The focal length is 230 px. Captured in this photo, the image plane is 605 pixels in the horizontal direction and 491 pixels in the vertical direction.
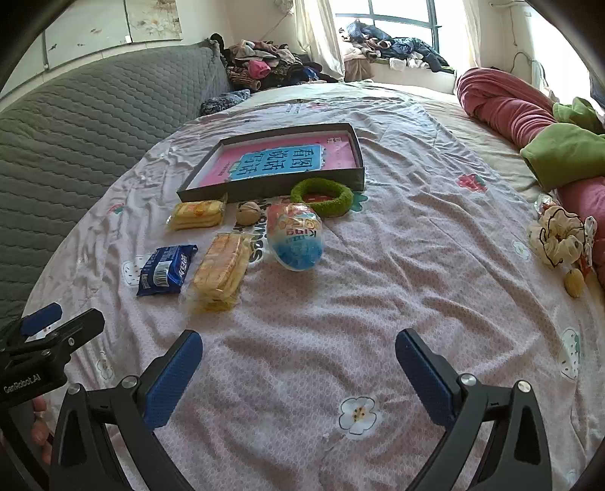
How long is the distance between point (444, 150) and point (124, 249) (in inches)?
24.73

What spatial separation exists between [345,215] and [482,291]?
179mm

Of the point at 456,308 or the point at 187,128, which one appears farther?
the point at 187,128

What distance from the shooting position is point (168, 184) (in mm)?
436

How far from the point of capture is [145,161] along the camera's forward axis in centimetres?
58.5

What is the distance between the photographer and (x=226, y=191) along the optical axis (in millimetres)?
334

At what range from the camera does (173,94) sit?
0.820 meters

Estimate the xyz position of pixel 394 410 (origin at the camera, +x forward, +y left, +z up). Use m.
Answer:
(0.127, -0.065, -0.101)

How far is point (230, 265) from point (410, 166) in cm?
32.3

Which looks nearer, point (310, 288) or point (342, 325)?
point (342, 325)

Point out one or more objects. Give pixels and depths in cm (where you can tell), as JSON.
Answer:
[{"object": "long cracker pack", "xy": [222, 269], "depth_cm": 20.2}, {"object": "blue snack packet", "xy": [168, 269], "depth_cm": 23.3}, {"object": "green ring", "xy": [322, 197]}, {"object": "cloth scrunchie", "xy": [560, 236]}, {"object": "walnut", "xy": [248, 213], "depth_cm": 28.8}, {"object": "wrapped egg-shaped toy", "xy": [297, 236], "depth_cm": 19.5}]

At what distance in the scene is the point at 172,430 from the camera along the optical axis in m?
0.127

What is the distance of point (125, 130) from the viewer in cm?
60.4

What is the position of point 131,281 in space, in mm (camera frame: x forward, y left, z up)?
(249, 224, -23)

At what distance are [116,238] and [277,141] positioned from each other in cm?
39.4

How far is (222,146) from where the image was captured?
0.483 meters

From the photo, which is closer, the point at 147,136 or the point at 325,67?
the point at 147,136

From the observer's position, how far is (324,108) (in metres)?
0.615
